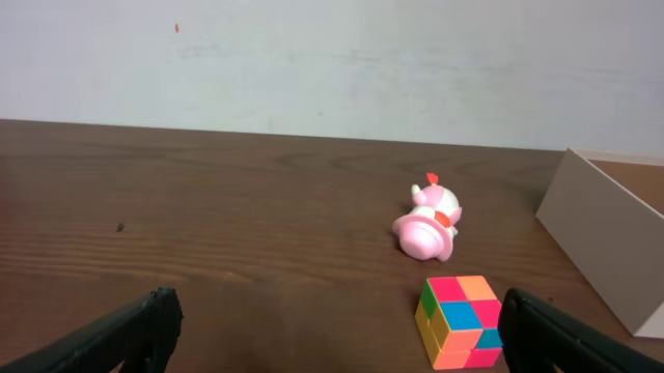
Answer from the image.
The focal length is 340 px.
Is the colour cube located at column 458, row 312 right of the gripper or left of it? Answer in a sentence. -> The colour cube located at column 458, row 312 lies to the gripper's right.
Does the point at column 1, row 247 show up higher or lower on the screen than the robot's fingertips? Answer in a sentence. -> The point at column 1, row 247 is higher in the picture.
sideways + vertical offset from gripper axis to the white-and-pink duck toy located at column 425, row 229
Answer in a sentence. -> The alignment correction needed for the white-and-pink duck toy located at column 425, row 229 in the tool frame is 9.2 centimeters right and 11.5 centimeters down.
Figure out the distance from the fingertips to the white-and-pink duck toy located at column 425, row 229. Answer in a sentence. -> From the end effector fingertips to the white-and-pink duck toy located at column 425, row 229 it is 26.2 centimeters.
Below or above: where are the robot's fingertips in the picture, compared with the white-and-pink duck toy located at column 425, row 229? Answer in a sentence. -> The robot's fingertips appear below the white-and-pink duck toy located at column 425, row 229 in the picture.
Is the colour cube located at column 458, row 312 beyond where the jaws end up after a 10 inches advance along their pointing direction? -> no
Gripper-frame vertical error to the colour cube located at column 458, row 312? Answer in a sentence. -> The gripper's vertical error to the colour cube located at column 458, row 312, expressed in its own frame, is 11.7 centimeters down.
